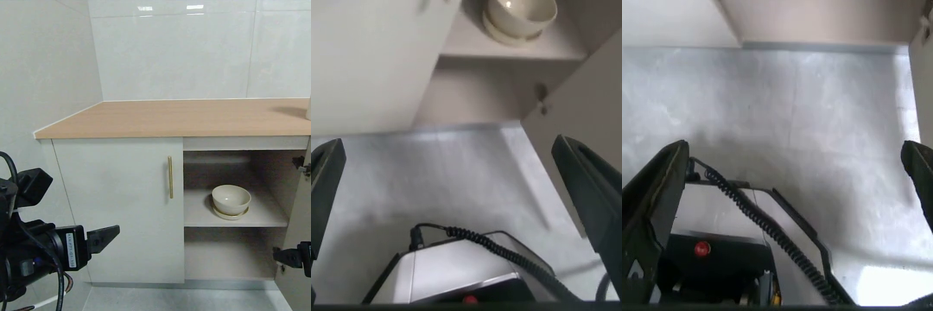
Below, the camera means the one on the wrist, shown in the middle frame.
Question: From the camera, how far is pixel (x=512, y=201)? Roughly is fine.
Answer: 0.95 m

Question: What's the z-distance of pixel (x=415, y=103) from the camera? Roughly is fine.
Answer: 0.68 m

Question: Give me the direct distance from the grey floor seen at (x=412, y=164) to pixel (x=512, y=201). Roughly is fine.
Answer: 0.35 m

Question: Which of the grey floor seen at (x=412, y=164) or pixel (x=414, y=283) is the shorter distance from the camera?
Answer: pixel (x=414, y=283)

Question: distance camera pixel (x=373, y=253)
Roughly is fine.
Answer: 0.72 m

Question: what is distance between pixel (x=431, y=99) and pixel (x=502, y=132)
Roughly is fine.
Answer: 0.33 m

